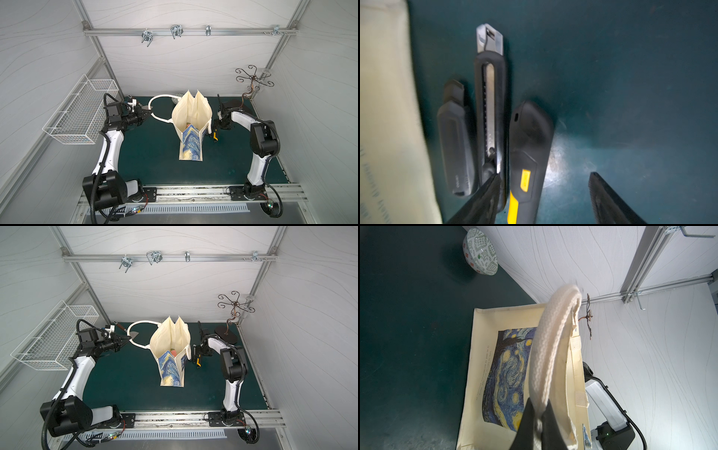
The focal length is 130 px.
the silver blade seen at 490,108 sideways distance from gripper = 44 mm to the left.
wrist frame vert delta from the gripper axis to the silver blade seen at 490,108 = 41 mm up.
